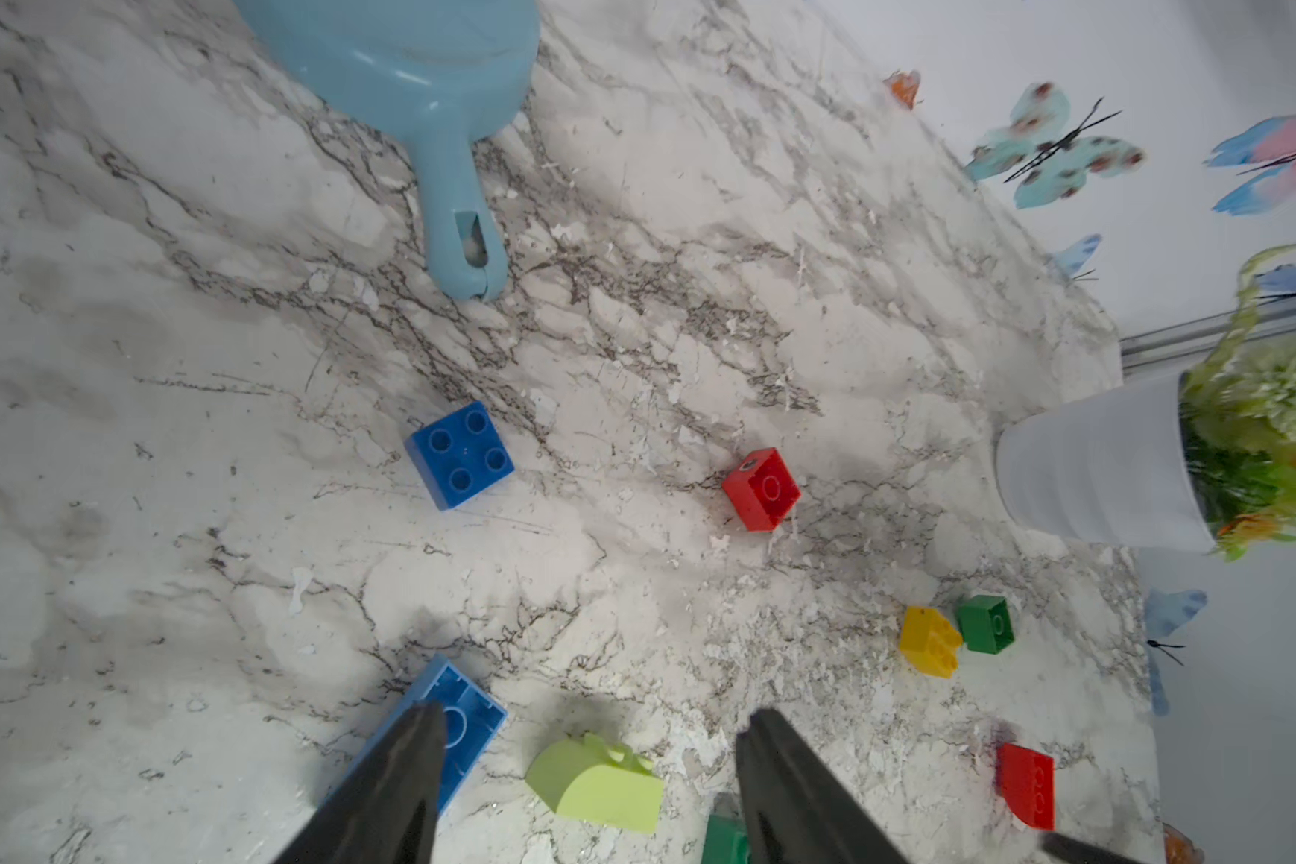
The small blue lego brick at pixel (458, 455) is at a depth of 7.8 inches.
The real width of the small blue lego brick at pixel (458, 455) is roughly 1.3 inches.
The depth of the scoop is 8.2 inches.
